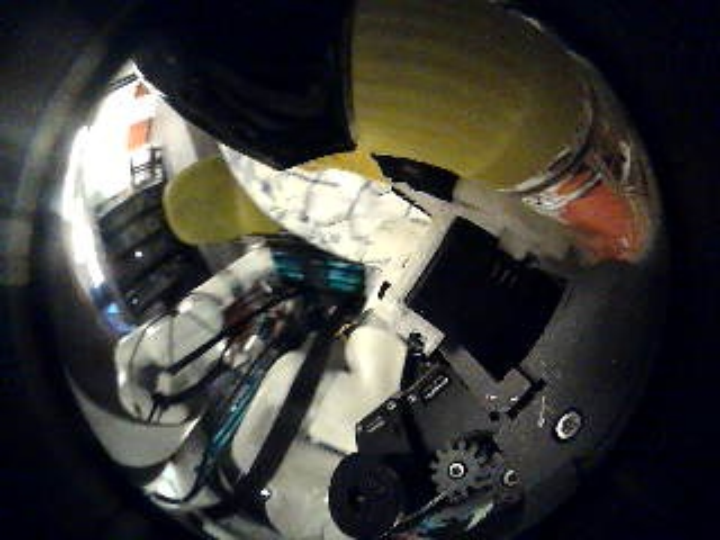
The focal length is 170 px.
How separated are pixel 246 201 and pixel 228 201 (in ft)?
0.35

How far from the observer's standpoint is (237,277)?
446mm

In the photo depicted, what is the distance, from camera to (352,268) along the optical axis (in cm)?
42.8

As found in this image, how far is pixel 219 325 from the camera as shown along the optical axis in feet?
1.06

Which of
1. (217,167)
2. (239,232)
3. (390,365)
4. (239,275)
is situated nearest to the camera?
(390,365)

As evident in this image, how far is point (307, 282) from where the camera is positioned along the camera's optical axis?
1.733ft

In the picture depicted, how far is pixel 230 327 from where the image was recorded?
322 mm

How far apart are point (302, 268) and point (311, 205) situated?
0.34 metres

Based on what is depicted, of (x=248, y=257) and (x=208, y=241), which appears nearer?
(x=248, y=257)

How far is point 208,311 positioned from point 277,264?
267 mm

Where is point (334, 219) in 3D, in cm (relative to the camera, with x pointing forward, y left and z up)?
(20.0, 3.1, 5.6)

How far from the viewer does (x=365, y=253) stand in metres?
0.32

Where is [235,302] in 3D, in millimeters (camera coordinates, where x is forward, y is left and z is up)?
(444, 378, -110)

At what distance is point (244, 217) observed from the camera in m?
0.85

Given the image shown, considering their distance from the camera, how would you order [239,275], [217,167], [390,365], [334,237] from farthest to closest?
[217,167] > [239,275] > [334,237] > [390,365]

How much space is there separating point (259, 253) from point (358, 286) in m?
0.35

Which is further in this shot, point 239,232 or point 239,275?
point 239,232

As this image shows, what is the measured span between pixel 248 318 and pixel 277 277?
23.1 cm

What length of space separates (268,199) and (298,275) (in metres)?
0.26

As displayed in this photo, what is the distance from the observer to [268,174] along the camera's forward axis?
299mm

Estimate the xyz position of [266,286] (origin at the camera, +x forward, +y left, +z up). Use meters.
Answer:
(0.581, 0.342, -0.075)

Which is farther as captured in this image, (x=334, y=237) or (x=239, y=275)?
(x=239, y=275)

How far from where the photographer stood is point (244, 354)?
0.48 meters
